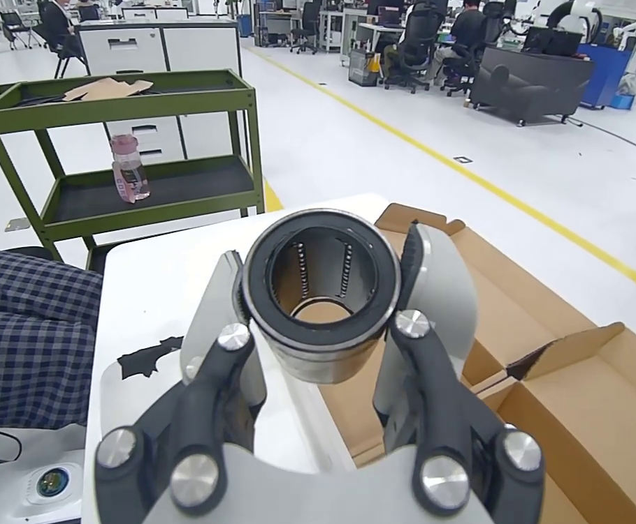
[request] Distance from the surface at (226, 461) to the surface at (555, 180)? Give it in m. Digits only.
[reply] 2.64
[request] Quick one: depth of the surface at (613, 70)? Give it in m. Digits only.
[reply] 3.05
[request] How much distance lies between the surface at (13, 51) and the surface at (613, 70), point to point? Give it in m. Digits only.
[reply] 7.30
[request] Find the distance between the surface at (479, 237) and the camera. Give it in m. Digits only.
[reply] 0.65
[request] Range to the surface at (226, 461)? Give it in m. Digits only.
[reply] 0.06
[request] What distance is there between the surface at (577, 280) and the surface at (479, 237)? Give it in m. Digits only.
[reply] 1.10
